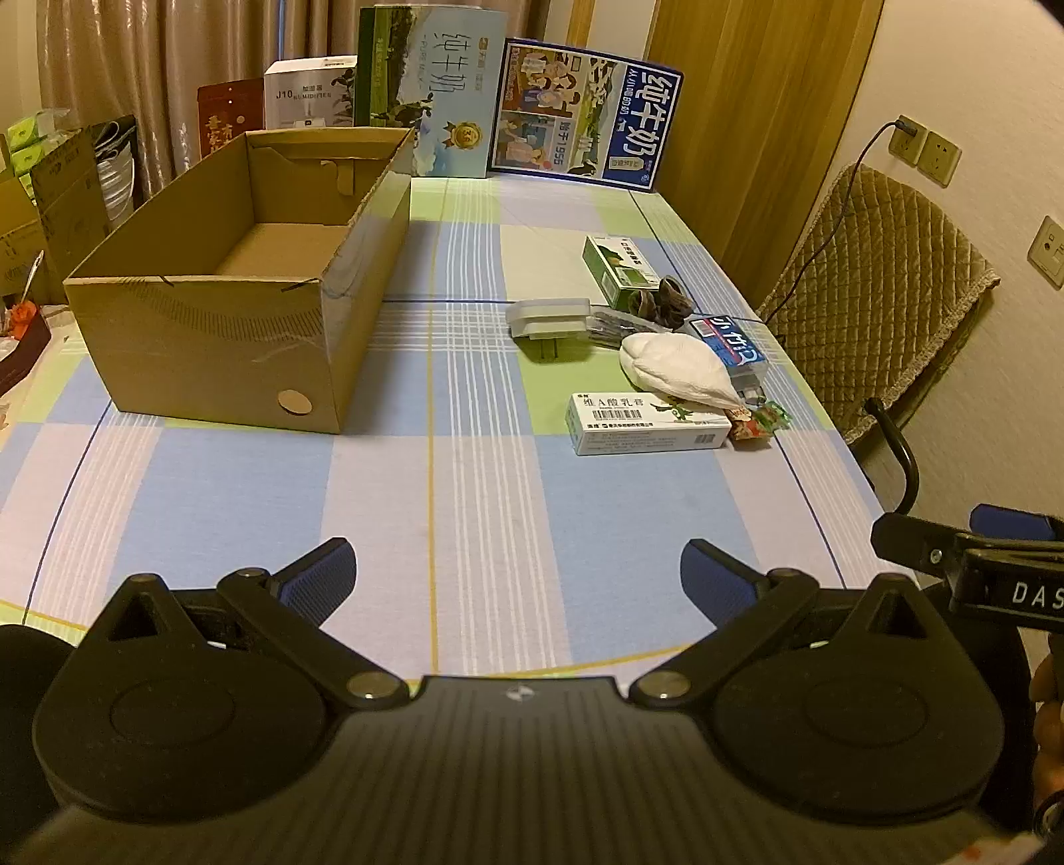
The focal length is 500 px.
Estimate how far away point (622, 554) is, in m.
0.31
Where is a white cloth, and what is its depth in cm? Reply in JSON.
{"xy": [677, 364], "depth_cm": 38.1}
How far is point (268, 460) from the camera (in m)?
0.32
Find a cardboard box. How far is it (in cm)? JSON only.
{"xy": [234, 299], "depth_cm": 25.1}
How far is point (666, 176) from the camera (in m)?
0.85
